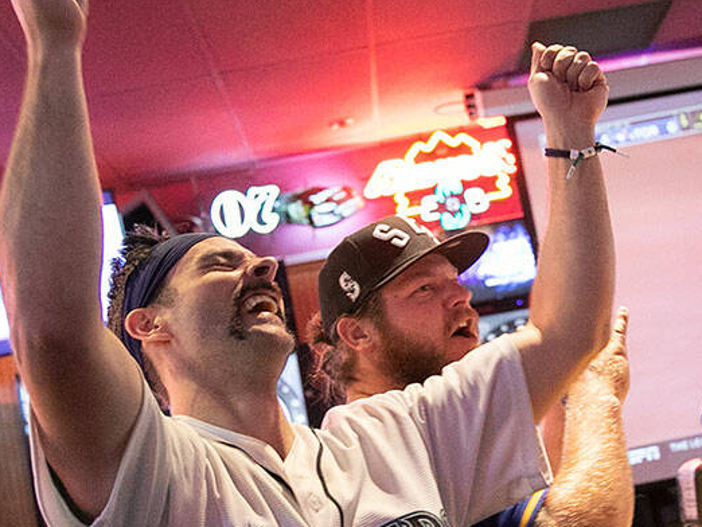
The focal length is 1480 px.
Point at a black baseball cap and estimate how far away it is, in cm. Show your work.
Location: (385, 261)
Endpoints: (319, 289), (479, 230)
Apparent span = sqrt((479 - 319)^2 + (289 - 230)^2) = 171 px
Physical span ≈ 26.4 cm
Depth = focal length * physical span / apparent span = 1480 * 26.4 / 171 = 228.5 cm
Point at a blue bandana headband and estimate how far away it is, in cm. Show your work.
Location: (155, 278)
Endpoints: (120, 339), (190, 231)
Apparent span = sqrt((190 - 120)^2 + (339 - 231)^2) = 129 px
Physical span ≈ 15.3 cm
Depth = focal length * physical span / apparent span = 1480 * 15.3 / 129 = 175.5 cm
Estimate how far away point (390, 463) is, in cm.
162.2
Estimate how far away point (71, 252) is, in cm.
127.6
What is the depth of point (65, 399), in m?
1.32
